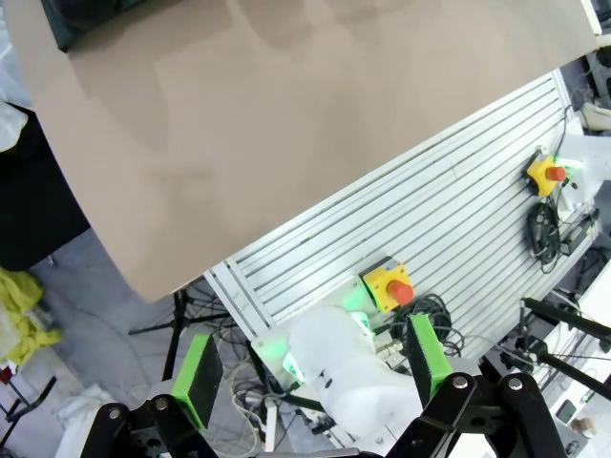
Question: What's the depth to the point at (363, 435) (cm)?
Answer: It's roughly 40.3 cm from the lens.

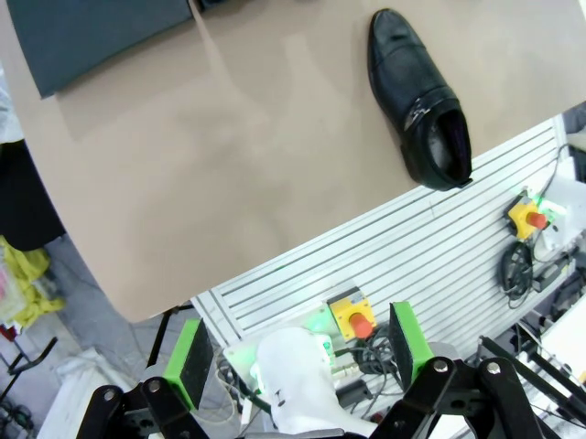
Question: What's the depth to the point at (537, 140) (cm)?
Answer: It's roughly 68.5 cm from the lens.

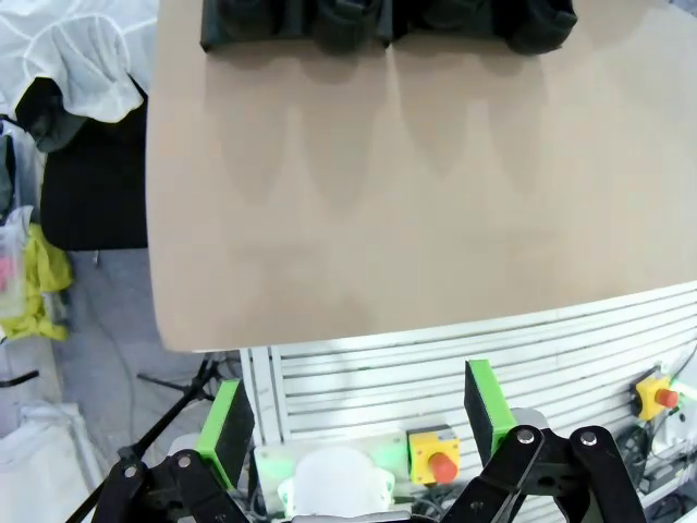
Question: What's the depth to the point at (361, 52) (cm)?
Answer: It's roughly 44.0 cm from the lens.

